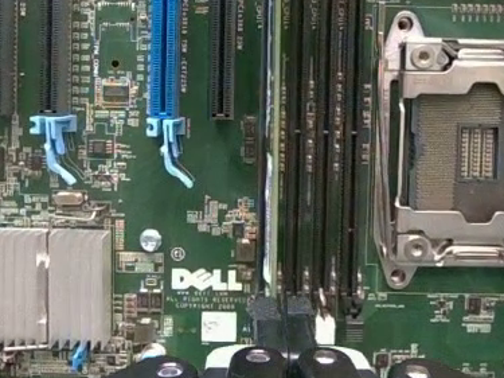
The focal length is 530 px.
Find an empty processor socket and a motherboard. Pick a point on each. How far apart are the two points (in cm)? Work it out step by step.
Empty processor socket: pixel (480, 148), depth: about 19.7 cm
Motherboard: pixel (120, 191), depth: about 19.9 cm
Offset across the image: about 13.6 cm
Depth offset = 19.9 - 19.7 = 0.2 cm
Distance = sqrt(offset across the image^2 + depth offset^2) = sqrt(13.6^2 + 0.2^2) = 13.6 cm
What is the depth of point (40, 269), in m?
0.191
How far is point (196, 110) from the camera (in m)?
0.198
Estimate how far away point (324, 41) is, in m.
0.195
